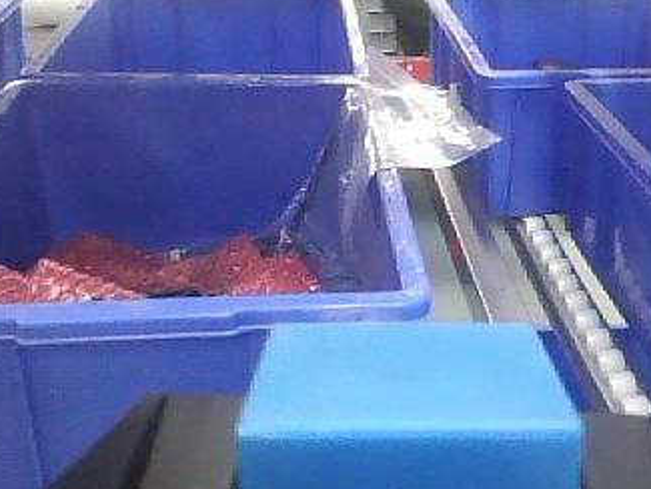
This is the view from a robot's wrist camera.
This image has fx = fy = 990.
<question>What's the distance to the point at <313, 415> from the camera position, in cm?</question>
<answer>9.1</answer>
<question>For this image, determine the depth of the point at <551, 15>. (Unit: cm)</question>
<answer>132.5</answer>
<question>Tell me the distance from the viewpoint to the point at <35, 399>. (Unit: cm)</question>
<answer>60.3</answer>
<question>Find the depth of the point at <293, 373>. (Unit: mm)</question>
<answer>100</answer>
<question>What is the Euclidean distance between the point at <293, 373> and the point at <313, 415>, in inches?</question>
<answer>0.4</answer>
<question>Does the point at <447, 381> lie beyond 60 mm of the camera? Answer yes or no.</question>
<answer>yes</answer>
